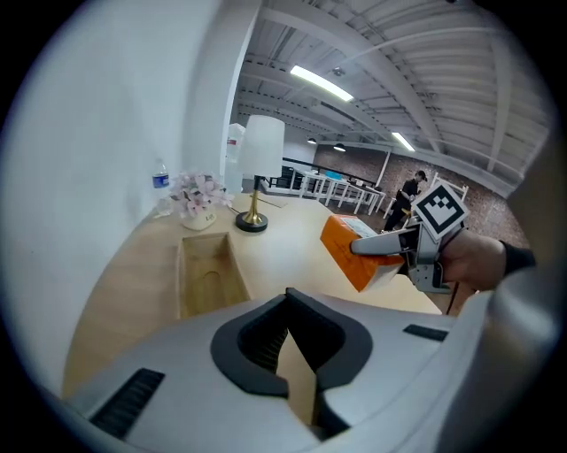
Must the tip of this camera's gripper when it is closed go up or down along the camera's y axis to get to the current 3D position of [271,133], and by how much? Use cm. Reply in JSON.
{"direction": "up", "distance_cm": 32.0}

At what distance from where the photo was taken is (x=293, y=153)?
578.9 cm

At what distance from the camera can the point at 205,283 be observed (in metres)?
0.253

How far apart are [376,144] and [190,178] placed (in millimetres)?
6604

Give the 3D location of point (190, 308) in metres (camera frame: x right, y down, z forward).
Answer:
(-0.173, 0.150, 0.190)

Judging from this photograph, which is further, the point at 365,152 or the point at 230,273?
the point at 365,152

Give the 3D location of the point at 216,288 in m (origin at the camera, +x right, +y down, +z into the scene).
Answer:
(-0.146, 0.134, 0.251)

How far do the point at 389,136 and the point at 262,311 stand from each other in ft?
19.989

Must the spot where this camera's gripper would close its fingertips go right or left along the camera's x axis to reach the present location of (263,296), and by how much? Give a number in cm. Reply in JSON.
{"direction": "left", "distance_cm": 5.5}

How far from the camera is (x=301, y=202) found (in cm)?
88.6

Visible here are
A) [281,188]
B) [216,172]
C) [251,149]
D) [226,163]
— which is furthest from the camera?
[281,188]

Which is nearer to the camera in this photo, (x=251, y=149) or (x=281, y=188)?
(x=251, y=149)

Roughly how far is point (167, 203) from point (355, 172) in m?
6.549

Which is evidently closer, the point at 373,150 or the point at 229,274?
the point at 229,274

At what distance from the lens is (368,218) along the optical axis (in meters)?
3.491

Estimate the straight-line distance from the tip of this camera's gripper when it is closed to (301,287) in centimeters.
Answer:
22.6

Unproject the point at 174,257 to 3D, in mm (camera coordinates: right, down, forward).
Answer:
(-291, 85, 291)

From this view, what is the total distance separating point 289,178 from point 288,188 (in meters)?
0.294

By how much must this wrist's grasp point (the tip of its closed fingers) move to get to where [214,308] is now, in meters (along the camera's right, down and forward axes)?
(-0.144, 0.107, 0.107)

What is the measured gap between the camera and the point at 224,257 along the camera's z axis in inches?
12.69

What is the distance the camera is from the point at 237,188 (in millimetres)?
1669

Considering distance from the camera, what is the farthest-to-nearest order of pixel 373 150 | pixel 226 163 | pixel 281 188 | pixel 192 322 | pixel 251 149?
pixel 373 150
pixel 281 188
pixel 226 163
pixel 251 149
pixel 192 322

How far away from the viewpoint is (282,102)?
11.705 feet

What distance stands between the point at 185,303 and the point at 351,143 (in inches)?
282.48

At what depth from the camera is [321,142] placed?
5753mm

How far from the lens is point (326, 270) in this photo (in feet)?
1.245

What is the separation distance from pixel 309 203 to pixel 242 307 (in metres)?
0.859
